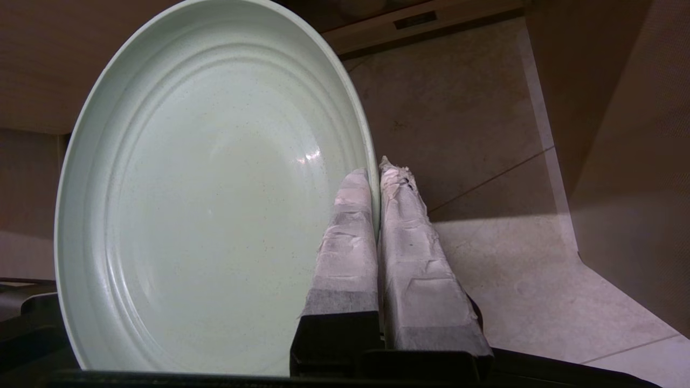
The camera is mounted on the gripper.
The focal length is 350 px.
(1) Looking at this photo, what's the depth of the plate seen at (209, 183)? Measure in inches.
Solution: Approximately 7.4 in.
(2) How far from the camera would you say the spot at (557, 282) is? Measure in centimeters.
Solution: Approximately 57.9 cm.
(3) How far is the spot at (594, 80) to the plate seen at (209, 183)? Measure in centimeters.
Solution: Close to 33.9 cm.
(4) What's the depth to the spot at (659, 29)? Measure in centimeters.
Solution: 20.1 cm from the camera.
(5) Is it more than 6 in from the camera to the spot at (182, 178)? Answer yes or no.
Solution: Yes.
